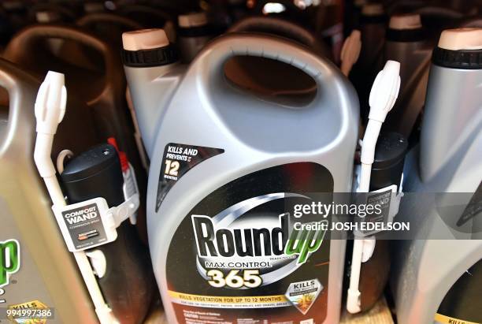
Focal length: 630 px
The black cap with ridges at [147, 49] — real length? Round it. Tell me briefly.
I'd put the black cap with ridges at [147, 49] at 6 centimetres.
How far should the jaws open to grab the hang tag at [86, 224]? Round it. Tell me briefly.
I'd estimate 6 centimetres.
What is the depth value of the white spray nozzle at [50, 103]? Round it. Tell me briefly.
It's 66 centimetres away.
